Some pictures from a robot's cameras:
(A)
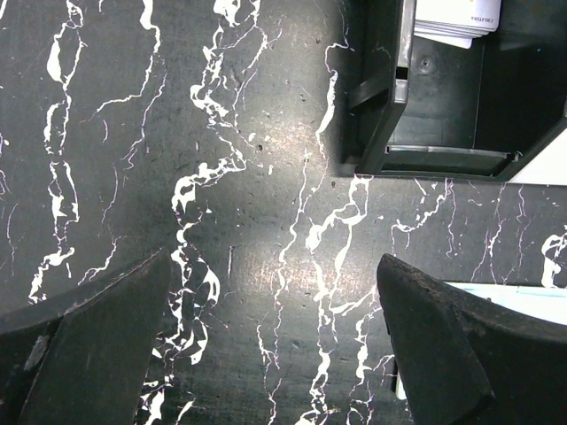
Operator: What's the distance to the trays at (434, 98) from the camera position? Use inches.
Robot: about 10.8 in
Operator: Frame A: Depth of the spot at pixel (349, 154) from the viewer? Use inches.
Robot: about 10.8 in
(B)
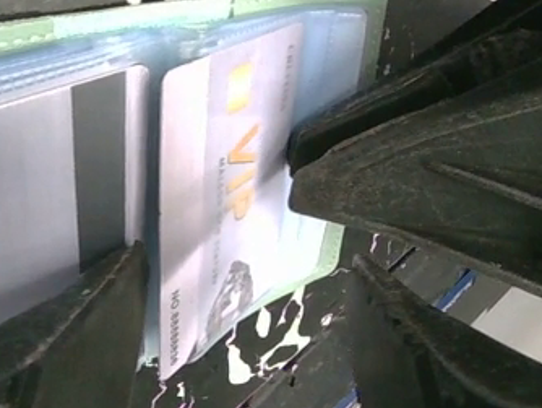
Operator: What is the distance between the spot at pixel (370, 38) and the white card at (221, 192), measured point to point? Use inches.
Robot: about 2.7 in
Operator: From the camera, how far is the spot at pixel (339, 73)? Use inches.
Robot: about 7.2 in
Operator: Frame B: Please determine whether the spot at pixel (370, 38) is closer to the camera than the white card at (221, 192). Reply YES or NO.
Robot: NO
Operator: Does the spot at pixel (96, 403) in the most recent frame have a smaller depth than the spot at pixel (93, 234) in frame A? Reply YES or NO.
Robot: YES
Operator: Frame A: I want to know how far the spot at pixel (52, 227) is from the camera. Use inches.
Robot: about 9.9 in
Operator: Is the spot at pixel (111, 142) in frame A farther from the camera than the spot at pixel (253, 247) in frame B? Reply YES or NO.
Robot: YES
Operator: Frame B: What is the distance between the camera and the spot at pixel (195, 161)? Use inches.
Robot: about 5.8 in
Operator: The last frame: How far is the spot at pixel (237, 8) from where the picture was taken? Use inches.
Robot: about 5.7 in
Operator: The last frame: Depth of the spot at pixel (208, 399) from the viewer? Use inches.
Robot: about 8.9 in
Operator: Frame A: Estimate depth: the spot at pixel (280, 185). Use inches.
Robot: about 10.6 in
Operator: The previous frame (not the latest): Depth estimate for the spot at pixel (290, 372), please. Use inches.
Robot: about 11.3 in
